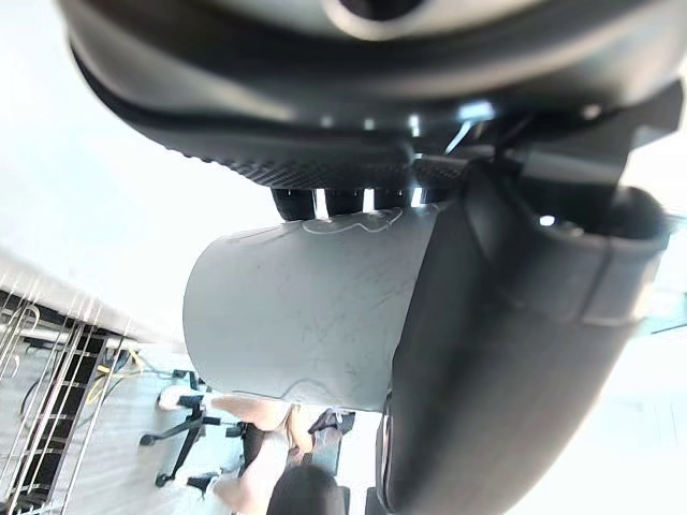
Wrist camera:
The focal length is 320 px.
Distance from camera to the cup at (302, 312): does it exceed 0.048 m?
Yes.
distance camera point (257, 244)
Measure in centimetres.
Roughly 10.2 cm from the viewpoint.
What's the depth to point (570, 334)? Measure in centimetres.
4.6 cm or so.
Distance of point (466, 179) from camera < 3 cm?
No.
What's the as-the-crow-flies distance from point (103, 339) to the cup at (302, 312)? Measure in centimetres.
About 66.4 cm apart.
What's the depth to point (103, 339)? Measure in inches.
22.4 in from the camera.
